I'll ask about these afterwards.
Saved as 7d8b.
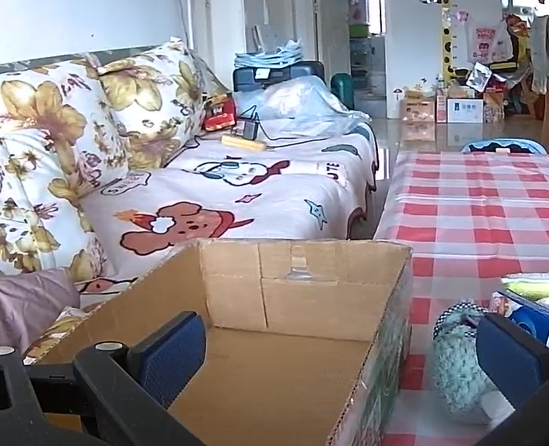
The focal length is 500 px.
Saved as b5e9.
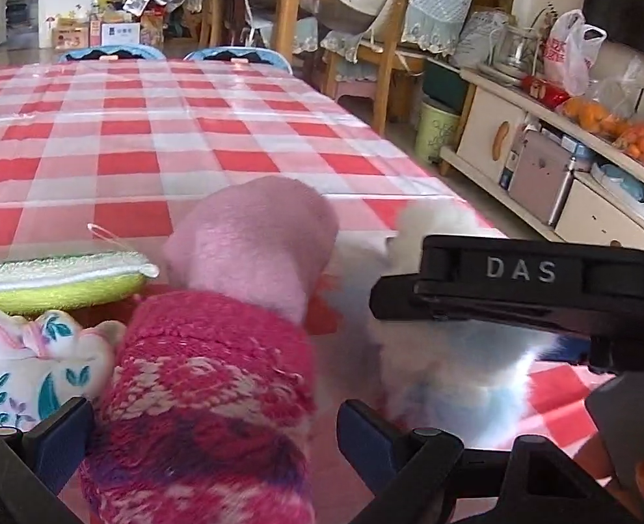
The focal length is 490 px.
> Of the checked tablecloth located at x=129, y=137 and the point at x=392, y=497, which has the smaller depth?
the point at x=392, y=497
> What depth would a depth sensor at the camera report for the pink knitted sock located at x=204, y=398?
~0.13 m
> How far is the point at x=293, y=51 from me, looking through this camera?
~2.04 m
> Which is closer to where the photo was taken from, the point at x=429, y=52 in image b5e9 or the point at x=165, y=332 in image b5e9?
the point at x=165, y=332 in image b5e9
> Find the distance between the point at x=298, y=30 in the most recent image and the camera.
~1.99 m
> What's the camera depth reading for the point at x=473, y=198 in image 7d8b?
~0.81 m
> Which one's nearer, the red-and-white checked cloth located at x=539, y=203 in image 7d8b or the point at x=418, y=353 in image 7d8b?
the point at x=418, y=353 in image 7d8b
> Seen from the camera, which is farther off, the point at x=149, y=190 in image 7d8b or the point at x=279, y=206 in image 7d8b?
the point at x=149, y=190 in image 7d8b
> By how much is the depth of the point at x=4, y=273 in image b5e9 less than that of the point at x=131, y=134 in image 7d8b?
1.36 m
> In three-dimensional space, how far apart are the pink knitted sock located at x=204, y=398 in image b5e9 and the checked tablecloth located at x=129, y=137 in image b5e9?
~0.39 m
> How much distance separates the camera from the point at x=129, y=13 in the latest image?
~3.32 m
